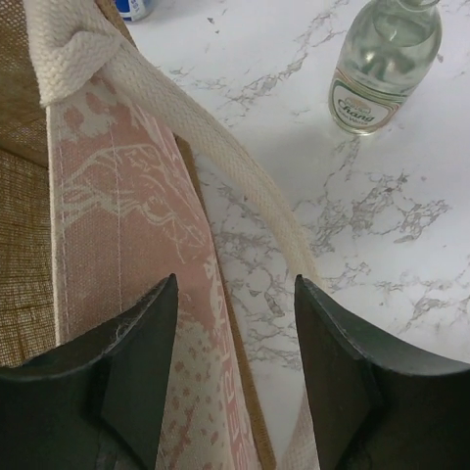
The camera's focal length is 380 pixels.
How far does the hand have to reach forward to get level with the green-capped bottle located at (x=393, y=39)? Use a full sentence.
The along-axis distance from the fingertips to the green-capped bottle located at (x=393, y=39) works out to 17.3 centimetres.
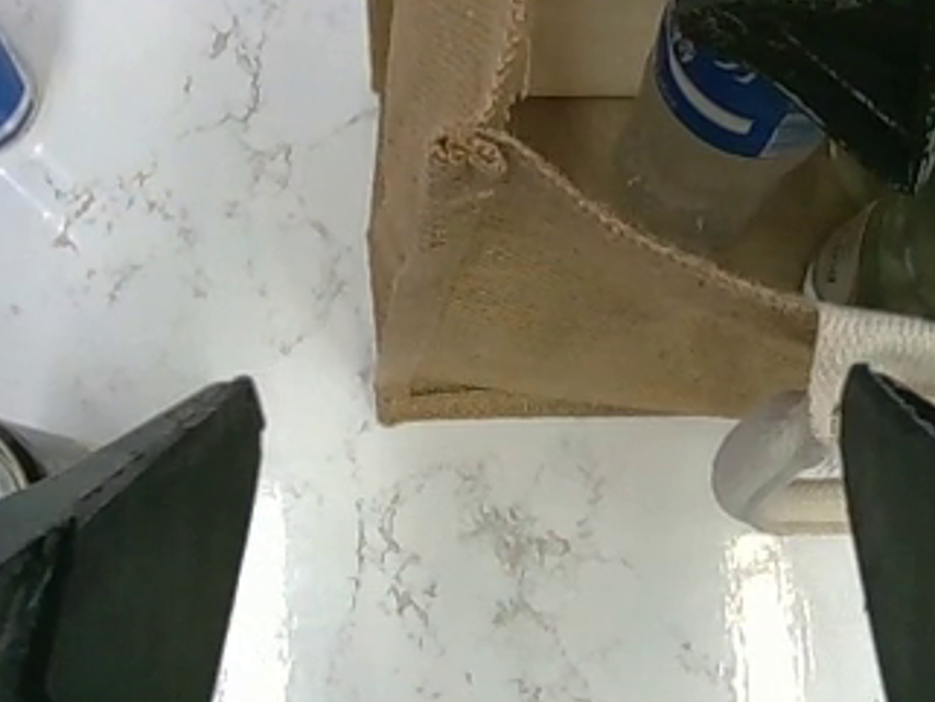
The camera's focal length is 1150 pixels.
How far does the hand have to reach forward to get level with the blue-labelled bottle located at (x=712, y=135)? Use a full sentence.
The along-axis distance from the fingertips to the blue-labelled bottle located at (x=712, y=135) works out to 16.1 centimetres.
